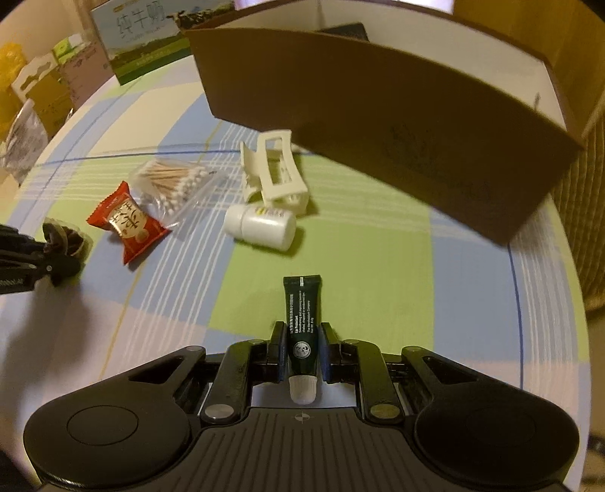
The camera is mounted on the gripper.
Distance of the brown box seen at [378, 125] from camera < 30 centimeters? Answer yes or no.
Yes
